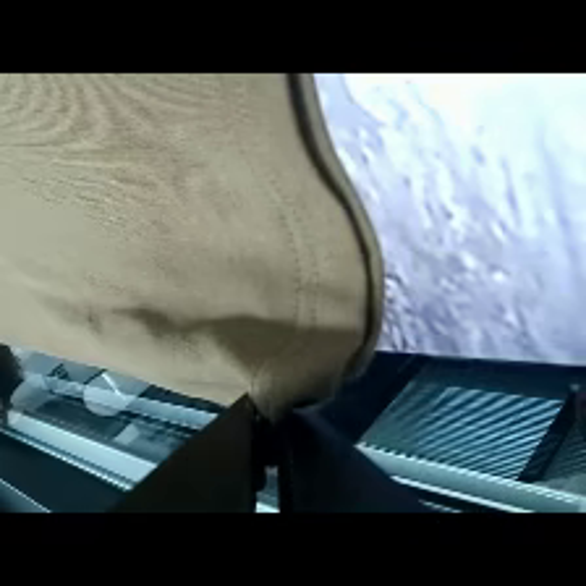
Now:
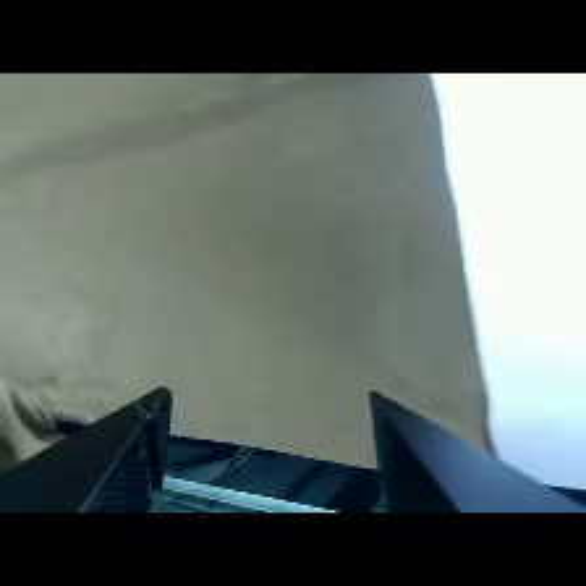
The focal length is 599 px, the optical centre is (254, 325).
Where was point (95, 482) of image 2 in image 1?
on the gripper
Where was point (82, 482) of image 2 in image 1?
on the gripper
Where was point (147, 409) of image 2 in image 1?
on the gripper
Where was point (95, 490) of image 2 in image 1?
on the gripper
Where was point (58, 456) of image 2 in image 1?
on the gripper
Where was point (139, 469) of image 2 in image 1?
on the gripper
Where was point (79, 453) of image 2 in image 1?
on the gripper
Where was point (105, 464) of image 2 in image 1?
on the gripper
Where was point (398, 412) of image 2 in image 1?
on the gripper
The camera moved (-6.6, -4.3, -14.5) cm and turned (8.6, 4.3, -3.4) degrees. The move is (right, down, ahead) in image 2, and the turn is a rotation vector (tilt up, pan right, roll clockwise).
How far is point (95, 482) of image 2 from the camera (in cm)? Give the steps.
In image 1: it moves with the camera, so can't triangulate
Estimated depth ~ 13.7 cm
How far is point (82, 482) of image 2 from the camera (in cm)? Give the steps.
In image 1: it moves with the camera, so can't triangulate
Estimated depth ~ 13.1 cm
